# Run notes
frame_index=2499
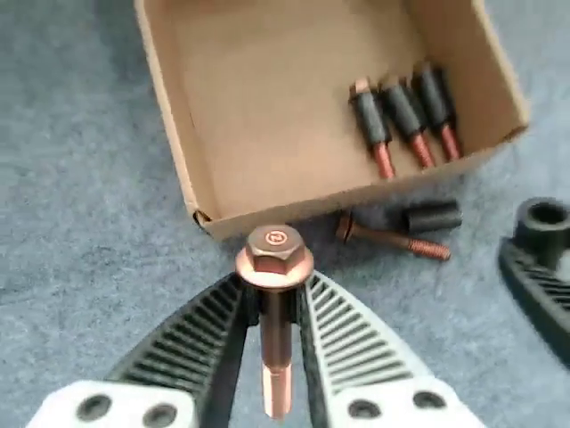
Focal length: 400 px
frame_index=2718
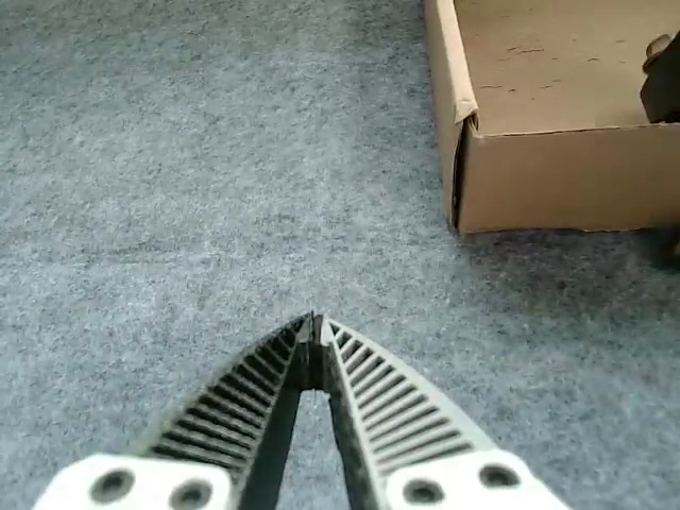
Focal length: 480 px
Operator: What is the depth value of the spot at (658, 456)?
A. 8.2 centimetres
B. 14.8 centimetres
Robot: B
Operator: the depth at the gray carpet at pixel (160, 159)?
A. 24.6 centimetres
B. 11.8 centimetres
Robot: A
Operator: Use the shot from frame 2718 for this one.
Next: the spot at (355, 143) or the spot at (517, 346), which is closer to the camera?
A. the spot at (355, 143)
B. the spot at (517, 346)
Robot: B
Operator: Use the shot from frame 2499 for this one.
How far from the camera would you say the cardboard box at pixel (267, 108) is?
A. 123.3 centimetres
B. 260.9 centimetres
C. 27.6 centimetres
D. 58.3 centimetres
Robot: C
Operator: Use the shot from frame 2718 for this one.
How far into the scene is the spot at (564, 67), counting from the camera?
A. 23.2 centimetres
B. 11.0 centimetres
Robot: A
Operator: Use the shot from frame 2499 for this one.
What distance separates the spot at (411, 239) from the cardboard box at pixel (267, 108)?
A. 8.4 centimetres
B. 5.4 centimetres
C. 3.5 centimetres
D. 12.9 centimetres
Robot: D
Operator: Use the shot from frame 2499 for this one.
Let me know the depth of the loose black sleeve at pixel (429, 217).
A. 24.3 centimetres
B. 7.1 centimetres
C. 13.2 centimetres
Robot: A
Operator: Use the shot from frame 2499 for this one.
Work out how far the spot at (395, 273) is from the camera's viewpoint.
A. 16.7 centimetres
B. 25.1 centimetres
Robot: B
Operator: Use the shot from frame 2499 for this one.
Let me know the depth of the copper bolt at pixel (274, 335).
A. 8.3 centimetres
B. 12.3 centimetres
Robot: B
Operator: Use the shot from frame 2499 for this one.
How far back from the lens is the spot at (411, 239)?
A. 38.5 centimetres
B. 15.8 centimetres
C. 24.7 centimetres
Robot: C
